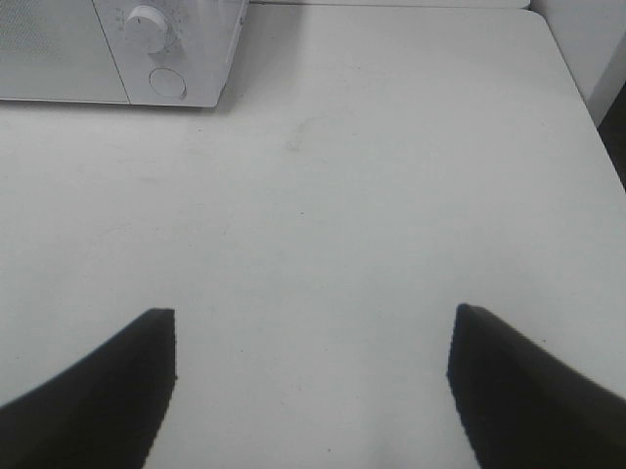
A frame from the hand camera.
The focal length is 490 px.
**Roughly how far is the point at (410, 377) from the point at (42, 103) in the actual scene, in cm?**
~47.8 cm

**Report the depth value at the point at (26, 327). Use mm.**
~374 mm

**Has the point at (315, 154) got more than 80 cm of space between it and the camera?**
no

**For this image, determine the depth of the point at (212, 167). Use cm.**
~47.9 cm

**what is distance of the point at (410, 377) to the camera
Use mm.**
~347 mm

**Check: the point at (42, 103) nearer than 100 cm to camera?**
yes

